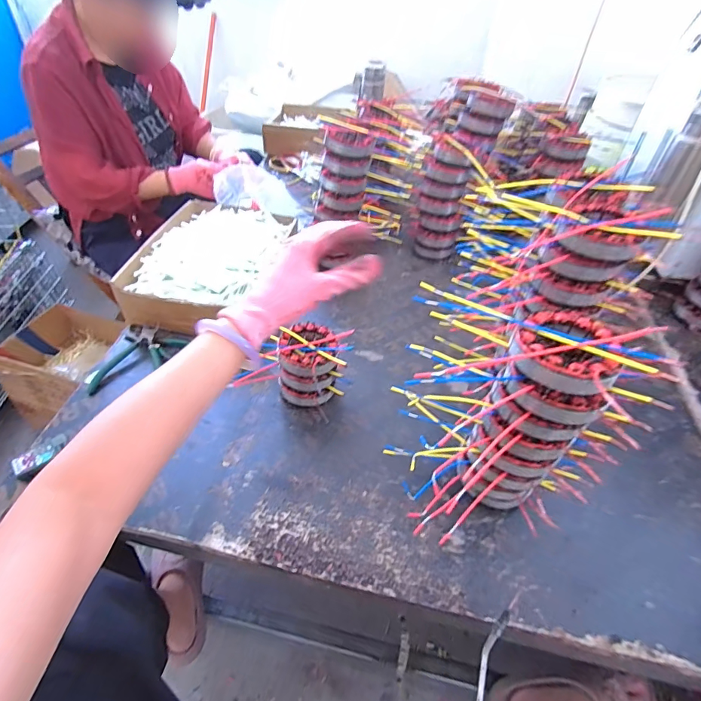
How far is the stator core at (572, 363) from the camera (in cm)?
37.3
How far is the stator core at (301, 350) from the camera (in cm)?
60.2
